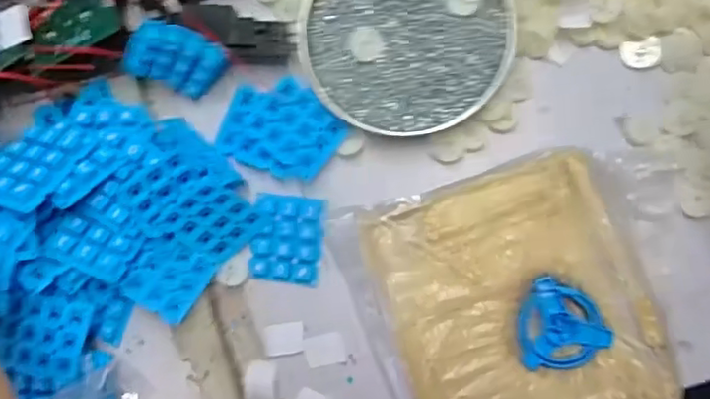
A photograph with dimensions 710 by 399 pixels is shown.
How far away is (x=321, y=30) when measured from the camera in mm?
434

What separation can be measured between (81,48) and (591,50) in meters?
0.333

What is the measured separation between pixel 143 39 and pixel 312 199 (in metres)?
0.150

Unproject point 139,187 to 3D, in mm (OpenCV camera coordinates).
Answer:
(-135, -8, 402)

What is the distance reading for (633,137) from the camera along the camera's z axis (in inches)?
16.54

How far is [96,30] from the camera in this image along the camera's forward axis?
0.403 meters

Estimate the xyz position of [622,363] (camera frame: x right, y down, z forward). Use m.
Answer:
(0.162, 0.099, 0.387)

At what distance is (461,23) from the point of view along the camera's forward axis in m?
0.419

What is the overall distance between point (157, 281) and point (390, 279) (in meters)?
0.154

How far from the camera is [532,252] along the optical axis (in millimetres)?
403

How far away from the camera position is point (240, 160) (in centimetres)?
44.6

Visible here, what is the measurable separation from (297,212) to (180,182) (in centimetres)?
7.9

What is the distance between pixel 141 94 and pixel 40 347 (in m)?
0.181

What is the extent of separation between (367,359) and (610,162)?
20.3 cm

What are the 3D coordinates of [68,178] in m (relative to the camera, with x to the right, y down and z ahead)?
(-0.174, -0.013, 0.389)

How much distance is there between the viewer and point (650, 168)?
41.1cm

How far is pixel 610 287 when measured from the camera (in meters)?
0.389

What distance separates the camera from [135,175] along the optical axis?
406mm
